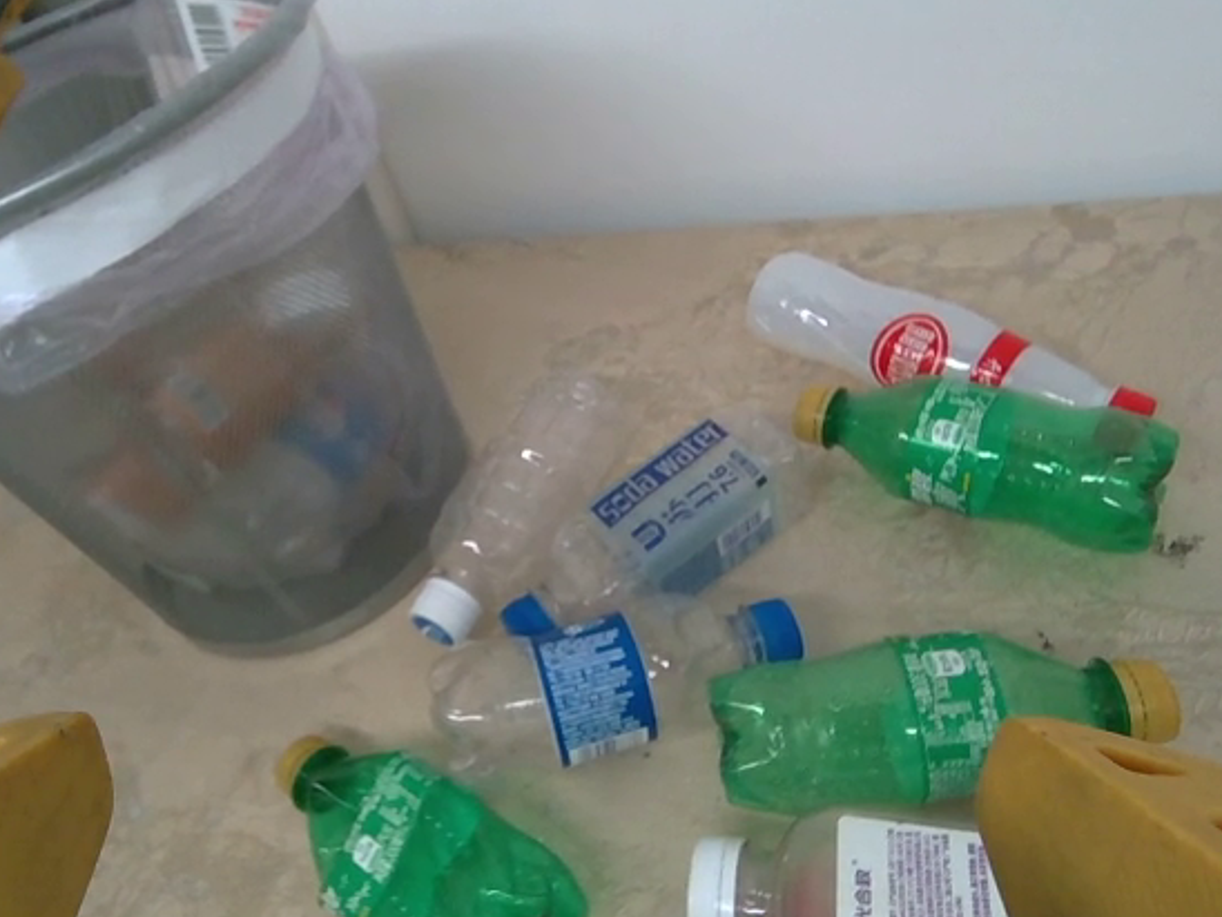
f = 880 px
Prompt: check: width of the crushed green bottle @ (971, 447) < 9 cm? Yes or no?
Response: yes

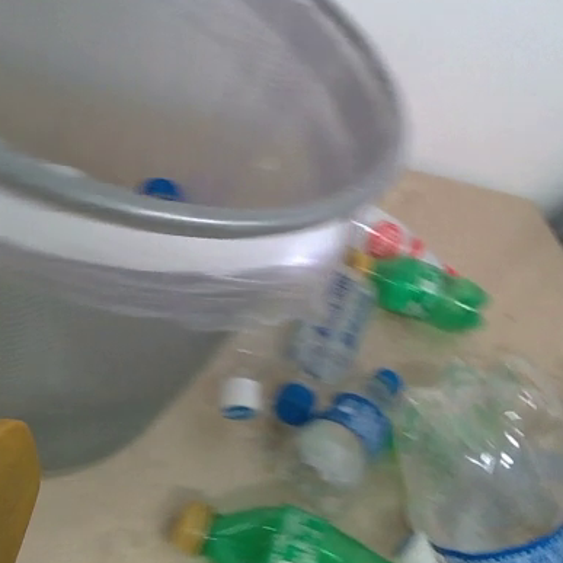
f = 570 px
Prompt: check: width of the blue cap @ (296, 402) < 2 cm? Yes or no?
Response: no

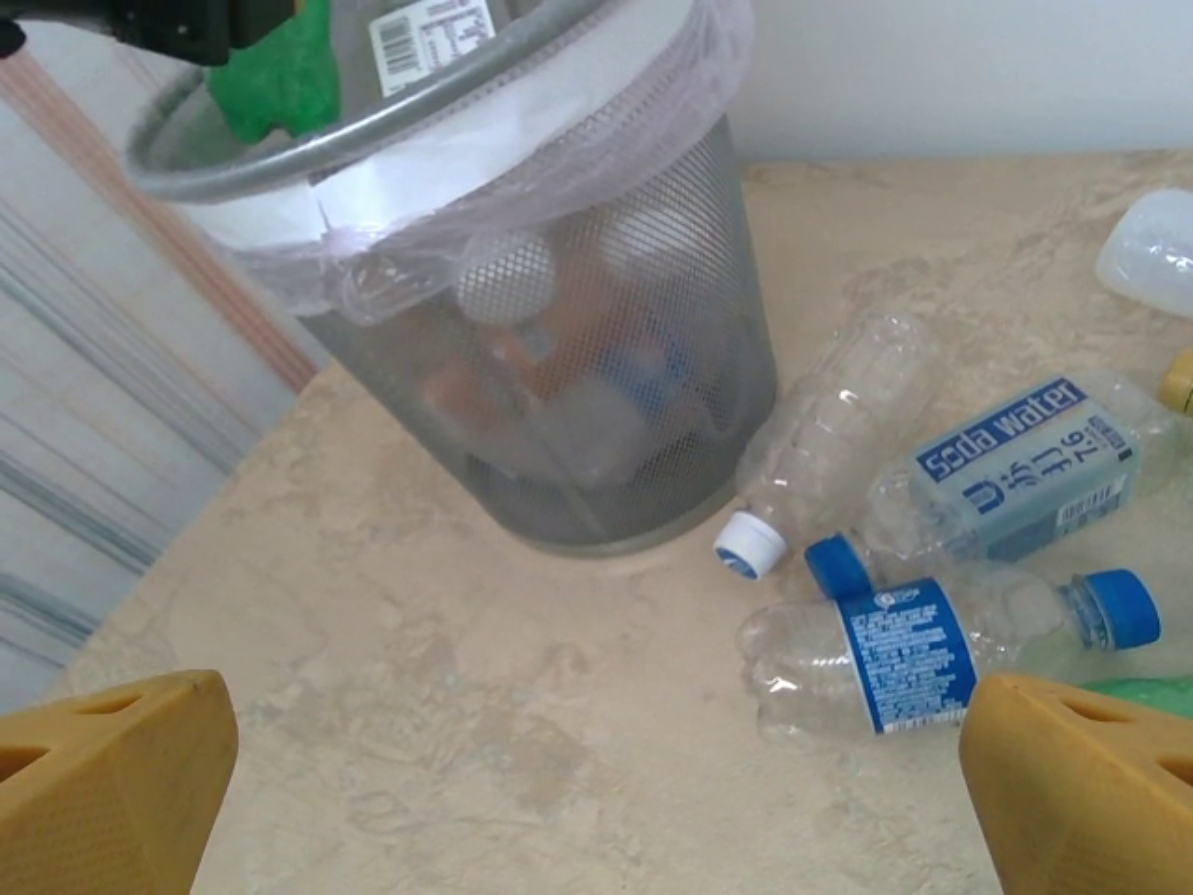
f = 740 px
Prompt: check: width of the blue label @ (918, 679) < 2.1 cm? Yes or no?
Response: no

